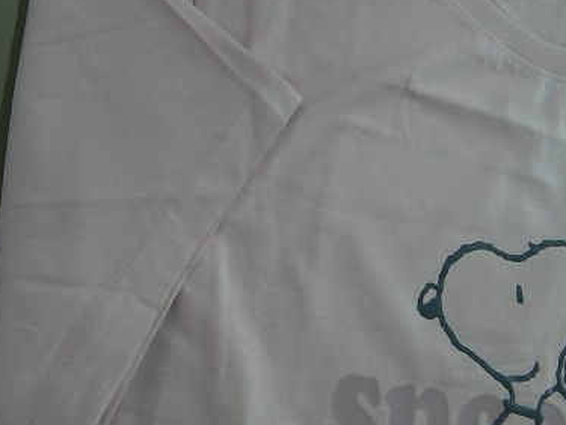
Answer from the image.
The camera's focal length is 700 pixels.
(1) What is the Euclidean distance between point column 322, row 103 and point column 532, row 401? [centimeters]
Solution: 17.7 cm
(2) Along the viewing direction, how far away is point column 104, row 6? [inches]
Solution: 10.5 in
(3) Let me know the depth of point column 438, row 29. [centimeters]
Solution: 34.7 cm
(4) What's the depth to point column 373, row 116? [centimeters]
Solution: 32.3 cm
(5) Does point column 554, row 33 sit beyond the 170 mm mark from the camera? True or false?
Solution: true
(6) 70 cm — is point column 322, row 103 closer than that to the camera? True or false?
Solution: true
